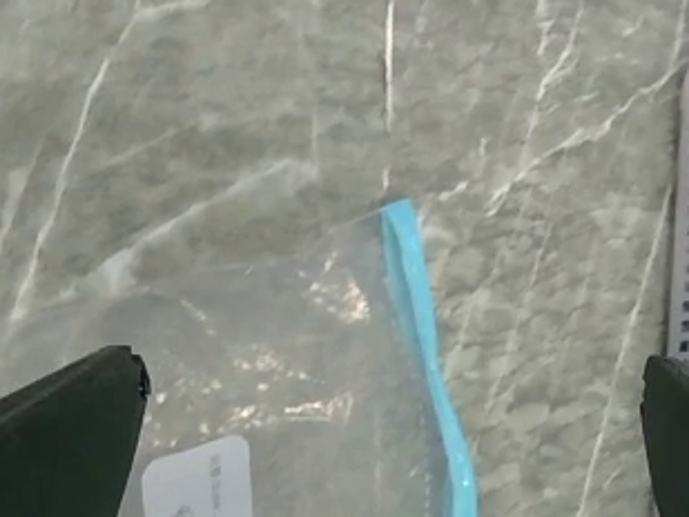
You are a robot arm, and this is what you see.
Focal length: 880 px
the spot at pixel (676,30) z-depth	0.49 metres
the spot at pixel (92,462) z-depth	0.13 metres
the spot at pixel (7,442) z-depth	0.11 metres
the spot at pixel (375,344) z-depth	0.37 metres
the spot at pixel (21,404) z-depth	0.12 metres
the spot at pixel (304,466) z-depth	0.35 metres
